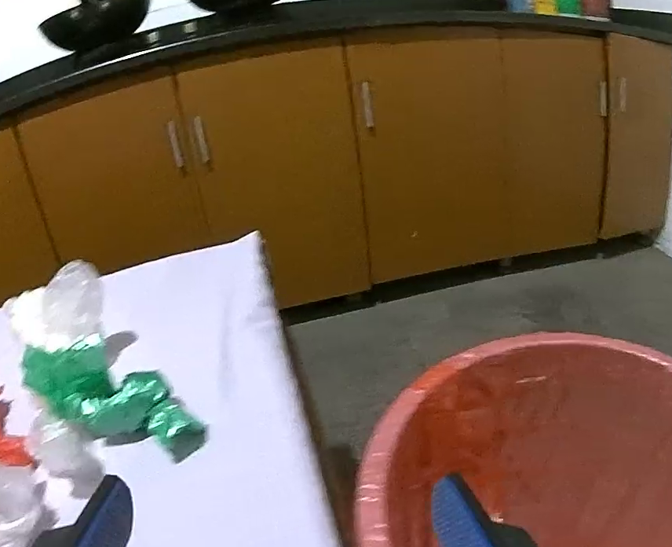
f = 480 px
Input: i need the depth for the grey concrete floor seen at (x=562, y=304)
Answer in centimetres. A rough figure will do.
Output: Approximately 126cm.
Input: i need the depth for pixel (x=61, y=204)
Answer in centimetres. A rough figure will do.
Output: Approximately 99cm.
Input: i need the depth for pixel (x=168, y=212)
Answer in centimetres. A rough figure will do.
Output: Approximately 107cm.
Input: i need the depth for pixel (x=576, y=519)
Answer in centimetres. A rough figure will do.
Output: Approximately 33cm.
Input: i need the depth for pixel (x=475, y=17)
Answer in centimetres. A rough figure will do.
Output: Approximately 104cm.
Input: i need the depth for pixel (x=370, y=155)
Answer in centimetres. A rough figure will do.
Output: Approximately 114cm.
